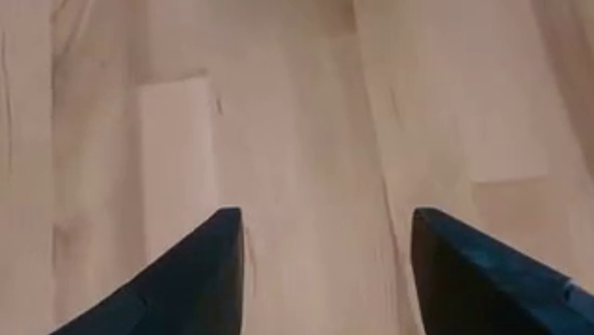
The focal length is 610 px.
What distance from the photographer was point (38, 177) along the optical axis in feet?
1.127

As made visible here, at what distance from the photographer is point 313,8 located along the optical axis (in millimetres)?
374

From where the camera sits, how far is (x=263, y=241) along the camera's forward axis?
336 millimetres

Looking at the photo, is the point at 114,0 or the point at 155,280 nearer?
the point at 155,280

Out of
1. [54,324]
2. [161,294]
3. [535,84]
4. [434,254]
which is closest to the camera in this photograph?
[161,294]

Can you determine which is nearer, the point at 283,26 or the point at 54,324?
the point at 54,324

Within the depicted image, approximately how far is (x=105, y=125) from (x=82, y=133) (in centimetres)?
1.4

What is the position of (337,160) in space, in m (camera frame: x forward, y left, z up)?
(0.348, -0.023, 0.004)

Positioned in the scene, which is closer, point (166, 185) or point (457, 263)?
point (457, 263)

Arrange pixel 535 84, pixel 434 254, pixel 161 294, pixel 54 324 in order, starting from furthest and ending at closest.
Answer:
pixel 535 84
pixel 54 324
pixel 434 254
pixel 161 294

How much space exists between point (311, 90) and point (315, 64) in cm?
1.7

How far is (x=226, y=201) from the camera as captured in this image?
34.1 centimetres

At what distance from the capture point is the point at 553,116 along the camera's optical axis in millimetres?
357

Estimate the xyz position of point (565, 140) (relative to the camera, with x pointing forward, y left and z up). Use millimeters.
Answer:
(353, -154, 16)

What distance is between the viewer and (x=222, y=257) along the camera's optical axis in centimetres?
8.4

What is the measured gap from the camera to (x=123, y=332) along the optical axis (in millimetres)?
64

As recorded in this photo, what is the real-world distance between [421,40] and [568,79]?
89 mm

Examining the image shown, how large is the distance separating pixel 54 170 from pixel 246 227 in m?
0.115

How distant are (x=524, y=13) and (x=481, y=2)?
27mm

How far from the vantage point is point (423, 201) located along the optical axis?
343mm

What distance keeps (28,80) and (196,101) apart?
4.06 inches

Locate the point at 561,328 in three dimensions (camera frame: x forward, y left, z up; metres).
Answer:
(0.066, -0.028, -0.017)

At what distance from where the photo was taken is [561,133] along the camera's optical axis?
355mm
